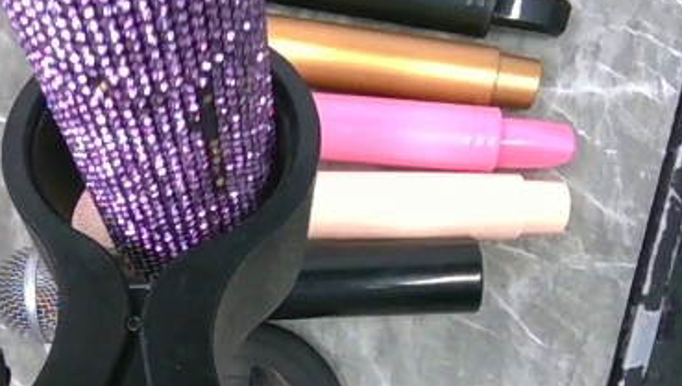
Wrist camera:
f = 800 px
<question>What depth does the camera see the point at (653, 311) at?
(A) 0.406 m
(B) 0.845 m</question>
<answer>A</answer>
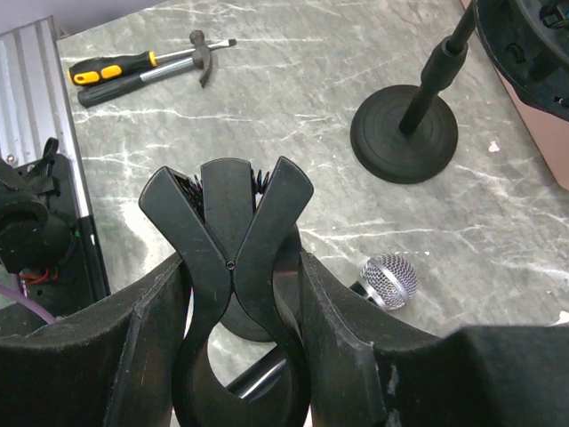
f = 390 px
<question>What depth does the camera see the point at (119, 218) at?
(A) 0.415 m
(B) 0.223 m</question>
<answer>A</answer>
